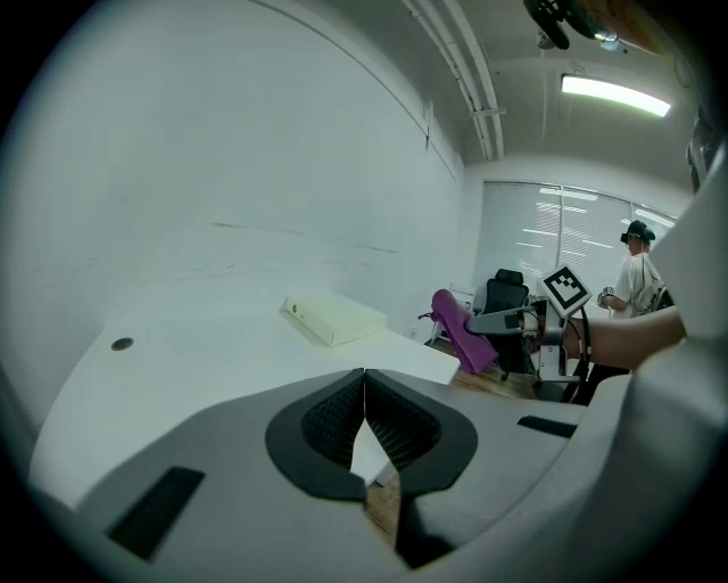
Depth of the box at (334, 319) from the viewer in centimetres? 52.6 cm
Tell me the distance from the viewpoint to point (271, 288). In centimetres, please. 61.2 cm
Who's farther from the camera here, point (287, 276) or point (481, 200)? point (481, 200)
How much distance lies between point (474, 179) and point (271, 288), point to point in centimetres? 318.2 cm
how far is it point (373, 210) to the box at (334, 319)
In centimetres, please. 70.2 cm
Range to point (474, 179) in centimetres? 219.4 cm
